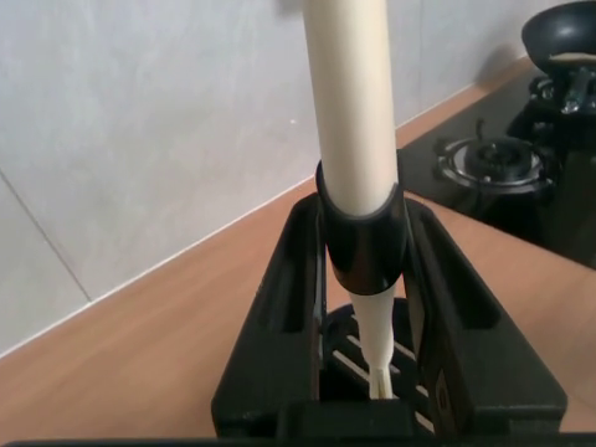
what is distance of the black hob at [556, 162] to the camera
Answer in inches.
26.8 inches
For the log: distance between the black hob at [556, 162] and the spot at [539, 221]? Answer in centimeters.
17.2 centimeters
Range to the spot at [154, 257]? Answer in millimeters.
680 millimeters
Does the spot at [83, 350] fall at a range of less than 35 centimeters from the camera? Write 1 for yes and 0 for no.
0
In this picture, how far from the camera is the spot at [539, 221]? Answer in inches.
23.0 inches
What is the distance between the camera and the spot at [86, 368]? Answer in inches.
20.4 inches
